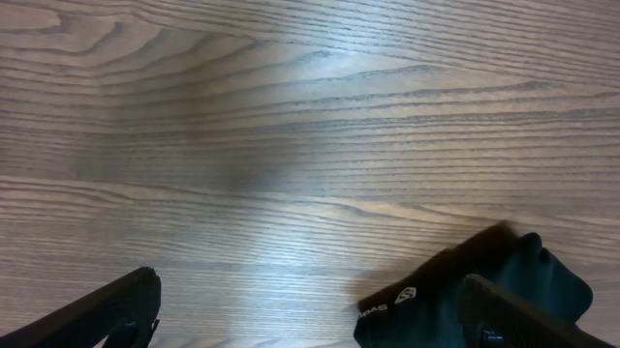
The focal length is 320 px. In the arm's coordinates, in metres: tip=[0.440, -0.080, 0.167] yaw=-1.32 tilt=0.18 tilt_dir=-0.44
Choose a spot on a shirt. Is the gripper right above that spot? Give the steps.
Shirt: at (437, 289)
Going straight down, the gripper lands at: (285, 149)
Offset right in the picture: about 0.142 m
Offset up in the picture: about -0.135 m
Picture right, in the arm's axes = (cos(yaw), sin(yaw)) = (cos(-1.32), sin(-1.32)) = (0.248, -0.969)
Picture up, in the arm's axes = (-sin(yaw), cos(yaw)) = (0.969, 0.248)
Move = offset right * picture right + offset up * picture up = 0.142 * (0.248, -0.969) + (-0.135) * (0.969, 0.248) = (-0.096, -0.171) m
Target = tip + move = (0.440, -0.080) + (-0.096, -0.171) = (0.344, -0.251) m
Distance to move = sqrt((-0.096)^2 + (-0.171)^2) = 0.196 m
Lined up (within 0.02 m)? 0.196 >= 0.02, so no
